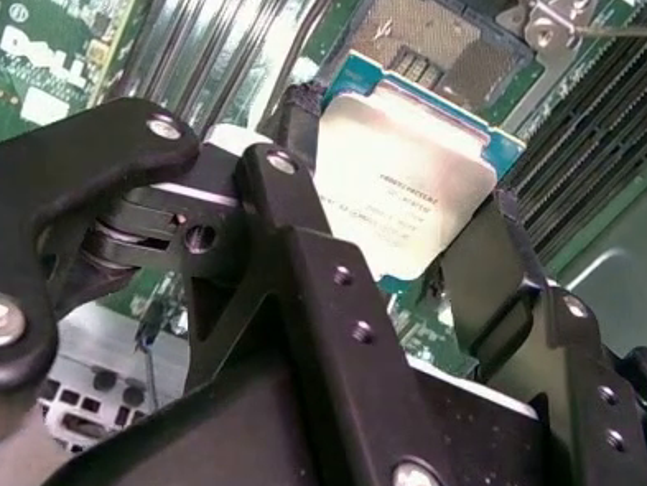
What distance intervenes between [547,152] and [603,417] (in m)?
0.133

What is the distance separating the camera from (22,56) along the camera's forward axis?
0.199 metres

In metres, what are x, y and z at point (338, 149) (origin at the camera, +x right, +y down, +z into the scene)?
(0.003, -0.020, 0.140)

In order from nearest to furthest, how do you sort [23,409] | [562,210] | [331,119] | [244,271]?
[23,409], [244,271], [331,119], [562,210]

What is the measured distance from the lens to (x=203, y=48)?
0.626ft

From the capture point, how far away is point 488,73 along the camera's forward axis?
0.192 metres

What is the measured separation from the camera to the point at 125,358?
304 mm

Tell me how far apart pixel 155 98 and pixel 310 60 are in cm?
5.0

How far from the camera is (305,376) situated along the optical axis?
0.245ft

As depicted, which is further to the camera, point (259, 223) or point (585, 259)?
point (585, 259)

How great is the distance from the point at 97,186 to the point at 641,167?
0.180 metres

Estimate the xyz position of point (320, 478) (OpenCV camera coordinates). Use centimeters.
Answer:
(0.0, 2.4, 6.7)

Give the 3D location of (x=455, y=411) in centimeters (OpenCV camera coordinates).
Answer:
(1.7, 2.2, 8.6)

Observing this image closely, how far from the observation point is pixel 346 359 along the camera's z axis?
7.3 cm

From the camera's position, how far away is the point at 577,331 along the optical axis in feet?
0.369

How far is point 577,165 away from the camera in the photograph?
0.692ft

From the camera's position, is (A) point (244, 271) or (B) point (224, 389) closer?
(B) point (224, 389)

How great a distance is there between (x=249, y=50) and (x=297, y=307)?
130 mm

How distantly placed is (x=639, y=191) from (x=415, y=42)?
3.77 inches

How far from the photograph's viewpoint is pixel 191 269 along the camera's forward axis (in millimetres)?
109

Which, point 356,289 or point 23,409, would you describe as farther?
point 356,289

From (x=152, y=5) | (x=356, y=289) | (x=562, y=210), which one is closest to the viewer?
(x=356, y=289)

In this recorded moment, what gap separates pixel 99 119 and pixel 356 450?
0.211 ft
